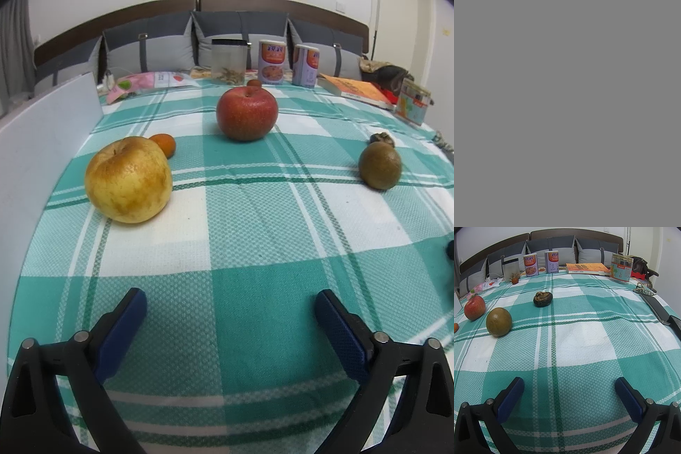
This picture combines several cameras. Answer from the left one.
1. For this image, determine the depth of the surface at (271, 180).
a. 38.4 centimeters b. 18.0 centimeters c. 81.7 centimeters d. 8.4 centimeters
b
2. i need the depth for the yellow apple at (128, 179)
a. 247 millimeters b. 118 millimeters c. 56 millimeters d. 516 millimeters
b
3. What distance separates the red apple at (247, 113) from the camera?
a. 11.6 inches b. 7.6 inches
b
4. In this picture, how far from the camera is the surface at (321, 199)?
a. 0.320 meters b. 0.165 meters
b
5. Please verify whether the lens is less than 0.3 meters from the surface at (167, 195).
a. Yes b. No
a
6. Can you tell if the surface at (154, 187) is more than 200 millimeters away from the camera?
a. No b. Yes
a
